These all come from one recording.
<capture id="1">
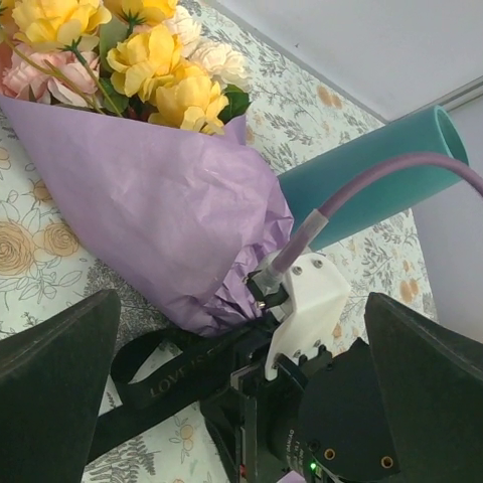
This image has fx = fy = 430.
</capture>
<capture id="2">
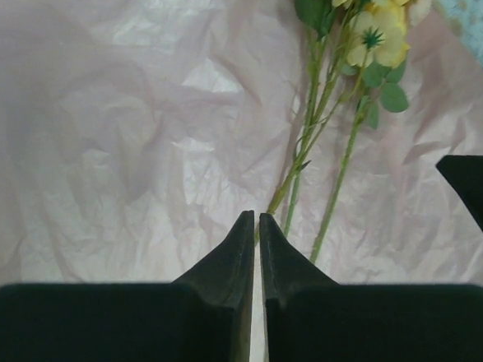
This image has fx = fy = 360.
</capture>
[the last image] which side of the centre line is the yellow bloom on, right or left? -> right
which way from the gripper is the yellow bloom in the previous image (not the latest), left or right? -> left
